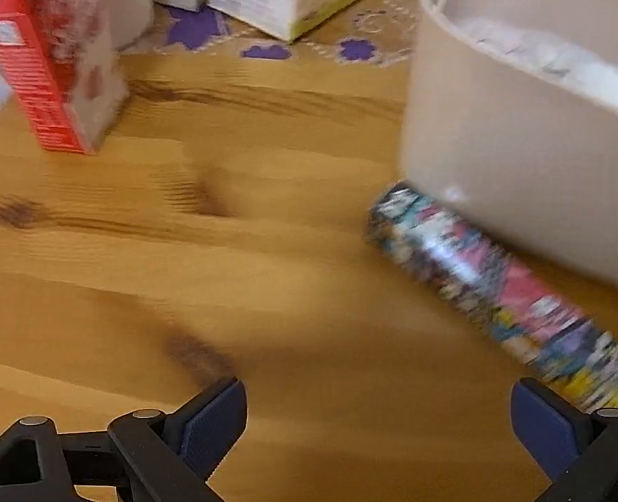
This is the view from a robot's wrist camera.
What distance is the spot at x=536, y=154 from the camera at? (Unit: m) 0.19 metres
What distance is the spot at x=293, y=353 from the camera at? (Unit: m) 0.23 metres
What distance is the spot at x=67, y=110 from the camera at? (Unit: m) 0.25 metres
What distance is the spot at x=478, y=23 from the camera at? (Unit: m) 0.31 metres
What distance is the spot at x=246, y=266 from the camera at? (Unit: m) 0.25 metres
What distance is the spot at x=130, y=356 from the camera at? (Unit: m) 0.23 metres
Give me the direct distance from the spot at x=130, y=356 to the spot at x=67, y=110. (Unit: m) 0.13 metres
